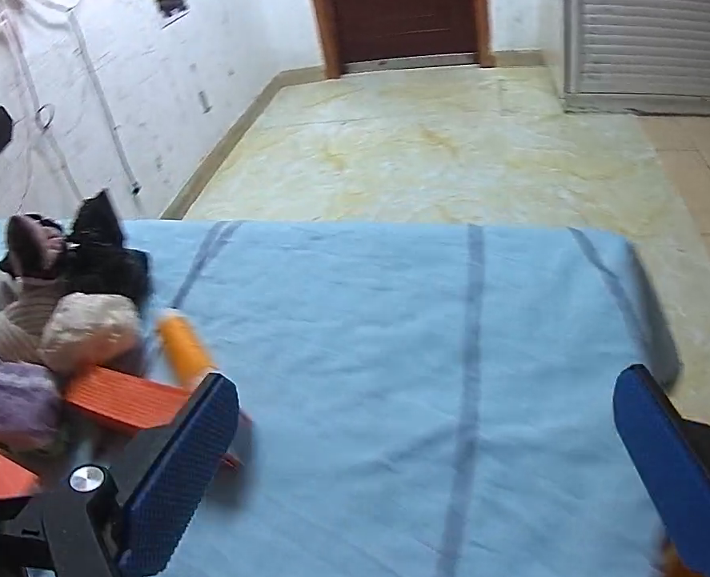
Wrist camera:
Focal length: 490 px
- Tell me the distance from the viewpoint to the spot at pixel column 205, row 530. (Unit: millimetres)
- Roughly 175 mm.
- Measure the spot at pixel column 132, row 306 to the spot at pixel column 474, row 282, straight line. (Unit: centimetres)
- I get 18.4 cm.
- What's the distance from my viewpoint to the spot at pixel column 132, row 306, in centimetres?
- I'd estimate 25.5 cm.
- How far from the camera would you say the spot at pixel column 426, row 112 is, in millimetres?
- Maybe 2044 mm.
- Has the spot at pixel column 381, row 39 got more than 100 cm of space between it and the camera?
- yes
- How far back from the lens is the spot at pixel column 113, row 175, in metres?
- It's about 1.408 m away.
